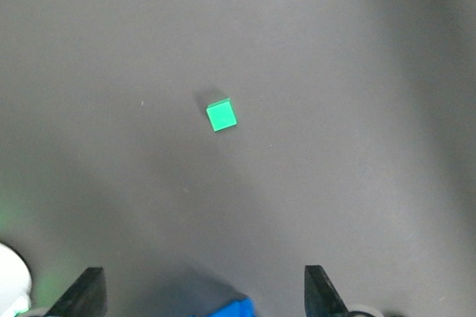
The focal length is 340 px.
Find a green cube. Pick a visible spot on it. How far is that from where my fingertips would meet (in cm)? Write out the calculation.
Where the fingertips would meet: at (206, 288), depth ≈ 16.4 cm
Green cube: at (219, 111), depth ≈ 52.0 cm
Ahead = object depth − fingertip depth = 52.0 − 16.4 = 35.6 cm
Right of the fingertips ≈ -0.1 cm
Down from the fingertips ≈ -13.6 cm
Distance = √(ahead² + right² + down²) = √(35.6² + (-0.1)² + (-13.6)²) = 38.1 cm
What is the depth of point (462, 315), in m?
0.650
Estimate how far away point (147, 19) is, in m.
0.495
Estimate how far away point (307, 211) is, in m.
0.588
